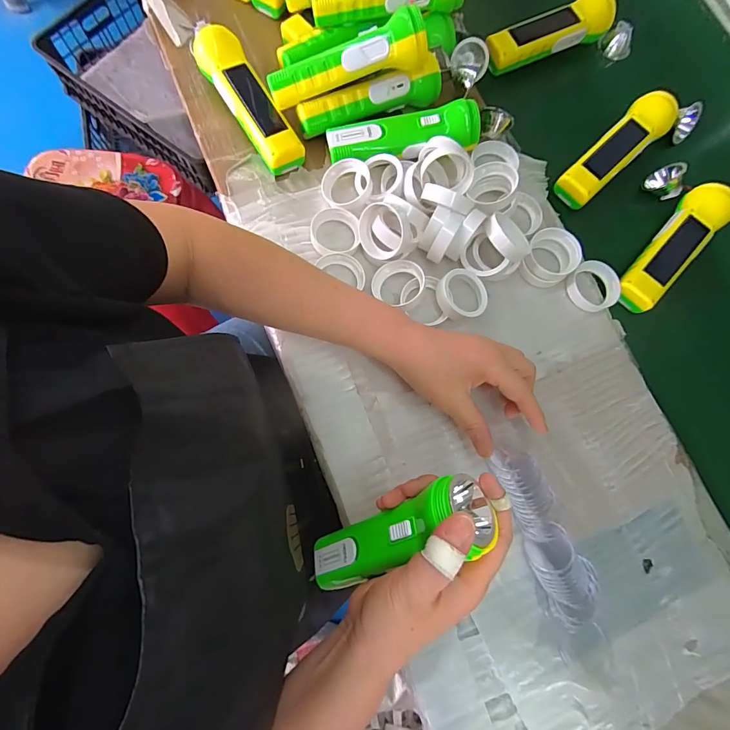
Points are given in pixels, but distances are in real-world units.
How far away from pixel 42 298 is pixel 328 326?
0.195m

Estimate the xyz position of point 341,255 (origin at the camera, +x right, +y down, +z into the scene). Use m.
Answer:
(-0.024, -0.111, 0.400)

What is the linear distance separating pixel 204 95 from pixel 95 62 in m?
0.936

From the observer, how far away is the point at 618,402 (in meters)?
0.386

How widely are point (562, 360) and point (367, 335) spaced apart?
0.206 meters

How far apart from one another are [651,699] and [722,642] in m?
0.079

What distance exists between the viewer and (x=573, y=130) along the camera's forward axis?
550 mm

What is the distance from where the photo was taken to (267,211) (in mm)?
414

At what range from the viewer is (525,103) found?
1.714 feet

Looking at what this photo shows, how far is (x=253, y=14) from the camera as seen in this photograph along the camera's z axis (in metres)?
0.474

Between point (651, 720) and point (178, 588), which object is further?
point (651, 720)

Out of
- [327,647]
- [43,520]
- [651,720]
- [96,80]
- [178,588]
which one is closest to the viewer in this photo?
[43,520]

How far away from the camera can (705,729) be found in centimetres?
32.4

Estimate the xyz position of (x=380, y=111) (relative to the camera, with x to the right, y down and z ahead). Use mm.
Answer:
(16, -273, 426)

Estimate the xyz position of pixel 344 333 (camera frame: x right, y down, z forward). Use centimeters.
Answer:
(-1.7, -2.7, 33.3)

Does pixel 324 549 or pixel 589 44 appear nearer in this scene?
pixel 324 549

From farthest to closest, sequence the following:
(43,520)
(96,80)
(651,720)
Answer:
(96,80) > (651,720) > (43,520)

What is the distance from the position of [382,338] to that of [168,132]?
1009 mm

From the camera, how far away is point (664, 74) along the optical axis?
0.500m

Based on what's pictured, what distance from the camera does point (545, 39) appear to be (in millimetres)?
445

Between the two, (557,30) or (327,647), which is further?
(557,30)

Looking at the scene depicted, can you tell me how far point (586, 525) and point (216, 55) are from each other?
578 mm

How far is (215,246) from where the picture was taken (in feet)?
1.002
